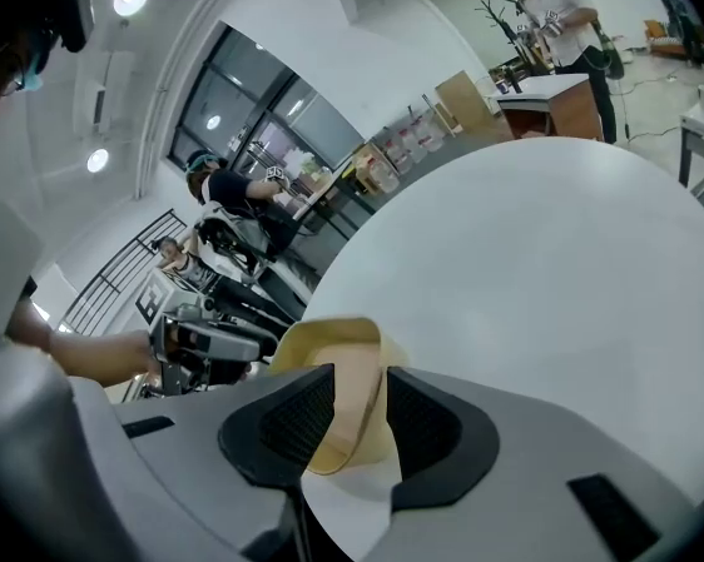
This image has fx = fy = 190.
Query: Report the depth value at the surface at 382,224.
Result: approximately 0.32 metres
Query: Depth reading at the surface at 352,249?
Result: approximately 0.35 metres
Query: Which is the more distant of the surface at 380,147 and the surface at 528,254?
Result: the surface at 380,147
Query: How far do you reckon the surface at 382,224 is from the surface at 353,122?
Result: approximately 3.52 metres
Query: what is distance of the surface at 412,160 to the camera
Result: approximately 2.56 metres
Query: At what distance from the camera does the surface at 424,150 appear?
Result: approximately 2.40 metres
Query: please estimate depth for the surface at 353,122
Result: approximately 2.67 metres
